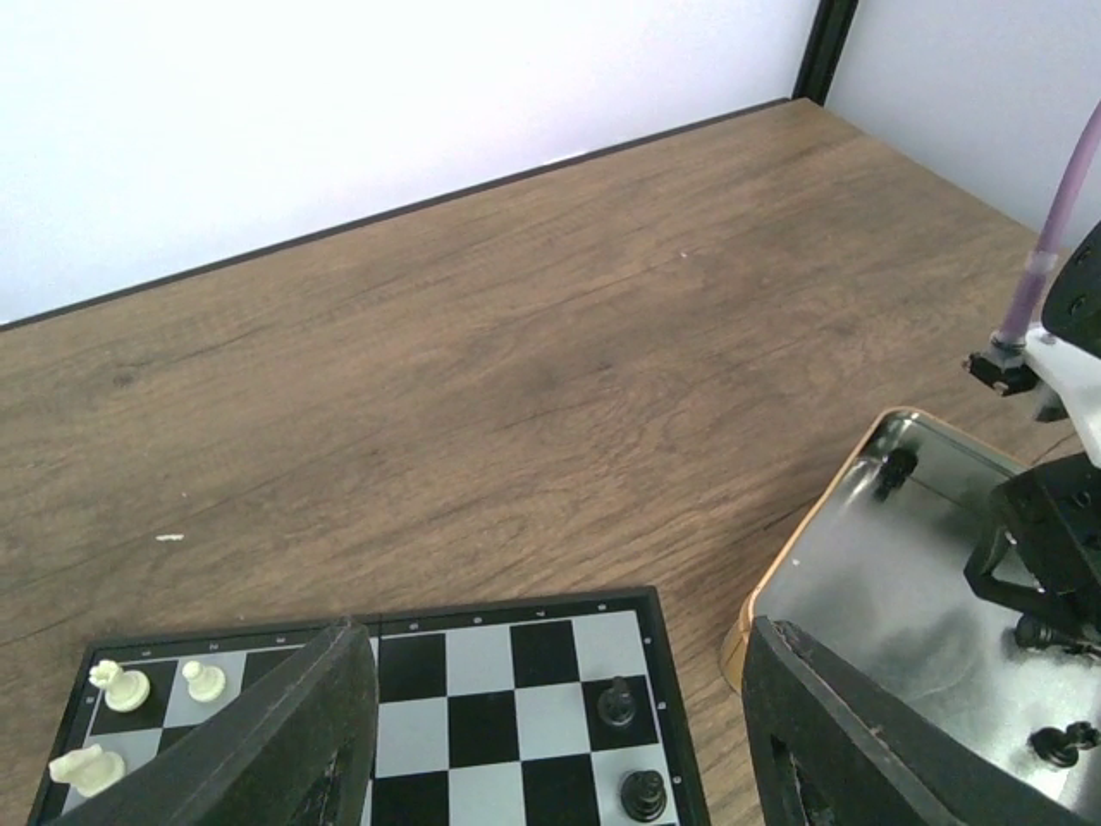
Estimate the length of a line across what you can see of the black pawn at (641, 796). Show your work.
Real span ≈ 1.9 cm
Endpoints: (621, 796), (666, 796)
Span in pixels = 666 - 621 = 45 px
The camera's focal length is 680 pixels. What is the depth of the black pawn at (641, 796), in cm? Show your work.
Depth = focal length * real span / span in pixels = 680 * 1.9 / 45 = 28.7 cm
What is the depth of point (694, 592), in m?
0.368
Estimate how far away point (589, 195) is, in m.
0.619
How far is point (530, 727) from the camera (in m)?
0.306
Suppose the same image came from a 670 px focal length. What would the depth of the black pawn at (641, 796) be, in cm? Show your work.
Depth = focal length * real span / span in pixels = 670 * 1.9 / 45 = 28.3 cm
